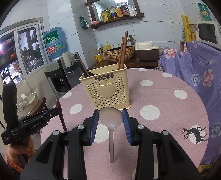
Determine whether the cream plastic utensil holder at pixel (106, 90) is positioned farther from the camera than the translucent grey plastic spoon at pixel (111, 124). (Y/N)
Y

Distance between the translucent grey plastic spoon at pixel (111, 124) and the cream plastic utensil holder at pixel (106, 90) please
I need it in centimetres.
14.9 cm

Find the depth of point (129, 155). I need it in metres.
0.160 m

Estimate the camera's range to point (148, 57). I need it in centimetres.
66.9 cm

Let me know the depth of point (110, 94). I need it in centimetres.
26.6 cm

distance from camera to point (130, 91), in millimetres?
390 mm

